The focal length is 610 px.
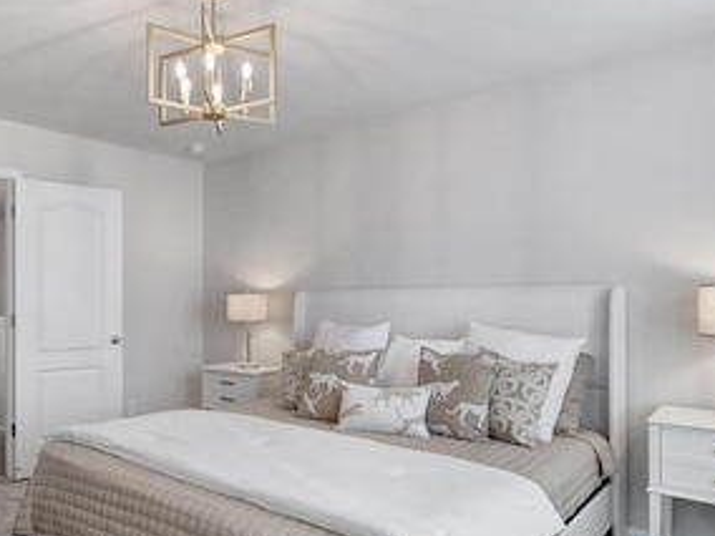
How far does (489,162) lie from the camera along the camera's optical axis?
145 inches

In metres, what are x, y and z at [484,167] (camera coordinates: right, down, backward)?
(0.68, -0.56, -3.71)

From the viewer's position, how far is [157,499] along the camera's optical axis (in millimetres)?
1992

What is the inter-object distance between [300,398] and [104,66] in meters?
1.99

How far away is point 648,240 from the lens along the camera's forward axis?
3.21 m

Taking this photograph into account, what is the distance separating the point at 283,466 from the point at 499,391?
1.16 meters

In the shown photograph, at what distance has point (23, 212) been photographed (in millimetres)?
3800

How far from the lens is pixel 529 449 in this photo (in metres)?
2.66

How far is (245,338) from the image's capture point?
15.5 feet

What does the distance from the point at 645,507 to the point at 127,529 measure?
2.42 meters

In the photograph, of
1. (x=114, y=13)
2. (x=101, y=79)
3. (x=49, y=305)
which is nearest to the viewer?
(x=114, y=13)

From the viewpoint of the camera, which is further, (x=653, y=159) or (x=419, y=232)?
(x=419, y=232)

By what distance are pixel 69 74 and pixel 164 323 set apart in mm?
2273

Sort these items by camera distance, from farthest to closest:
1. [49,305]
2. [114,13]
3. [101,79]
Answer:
[49,305]
[101,79]
[114,13]

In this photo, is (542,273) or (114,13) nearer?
(114,13)

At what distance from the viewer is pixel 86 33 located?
8.69 ft

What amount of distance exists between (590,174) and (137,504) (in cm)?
269

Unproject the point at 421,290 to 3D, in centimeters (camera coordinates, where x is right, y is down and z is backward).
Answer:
(34, 15, -379)

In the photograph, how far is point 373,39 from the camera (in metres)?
2.91

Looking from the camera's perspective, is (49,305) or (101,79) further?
(49,305)

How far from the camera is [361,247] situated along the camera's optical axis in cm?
418

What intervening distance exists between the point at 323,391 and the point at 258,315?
1.37 m

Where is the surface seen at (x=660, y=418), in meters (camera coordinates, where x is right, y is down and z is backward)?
(1.24, 0.65, -2.78)
